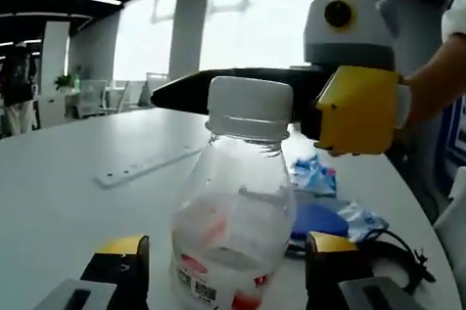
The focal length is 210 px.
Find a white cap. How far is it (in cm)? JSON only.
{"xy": [249, 108], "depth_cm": 6.9}
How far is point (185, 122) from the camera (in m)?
0.831
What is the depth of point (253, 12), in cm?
224.0
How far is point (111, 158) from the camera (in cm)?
41.9
